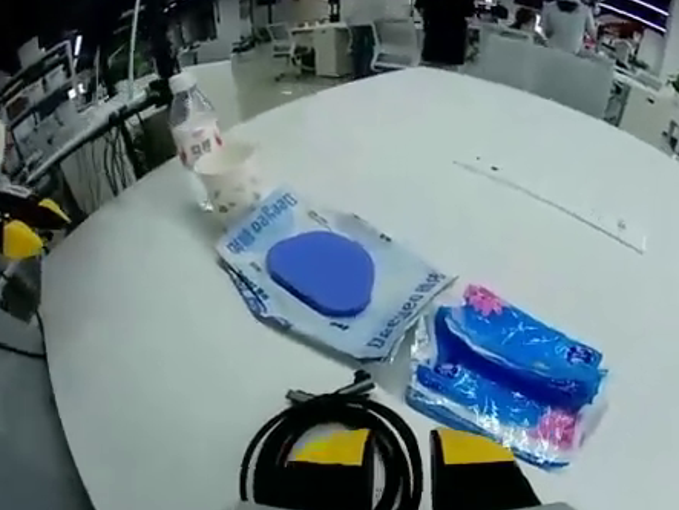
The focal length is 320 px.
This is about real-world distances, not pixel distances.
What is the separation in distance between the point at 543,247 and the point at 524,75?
869 mm

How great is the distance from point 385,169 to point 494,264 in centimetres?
20.5

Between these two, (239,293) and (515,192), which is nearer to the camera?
(239,293)

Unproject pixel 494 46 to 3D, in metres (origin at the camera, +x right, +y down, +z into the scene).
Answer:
(0.478, -0.724, 0.841)

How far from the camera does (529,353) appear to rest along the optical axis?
19.2 cm

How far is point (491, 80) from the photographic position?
0.90 metres

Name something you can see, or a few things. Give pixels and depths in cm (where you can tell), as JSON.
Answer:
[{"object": "tissue pack", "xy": [509, 372], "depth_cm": 18.1}, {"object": "cable", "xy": [264, 464]}, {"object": "thin white strip", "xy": [547, 204], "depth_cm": 34.4}]

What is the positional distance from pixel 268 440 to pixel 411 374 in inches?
4.07

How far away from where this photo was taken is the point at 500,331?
0.693ft

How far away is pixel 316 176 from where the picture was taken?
0.42m

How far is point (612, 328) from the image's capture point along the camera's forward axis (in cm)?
20.8

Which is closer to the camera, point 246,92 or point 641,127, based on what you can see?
point 641,127

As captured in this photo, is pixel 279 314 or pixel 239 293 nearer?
pixel 279 314

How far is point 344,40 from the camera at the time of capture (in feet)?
10.89

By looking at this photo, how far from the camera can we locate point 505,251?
29.0 centimetres

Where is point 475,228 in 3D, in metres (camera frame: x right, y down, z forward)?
(0.141, -0.029, 0.319)

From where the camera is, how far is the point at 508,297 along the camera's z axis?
0.25 metres

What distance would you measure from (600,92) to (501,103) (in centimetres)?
42.7
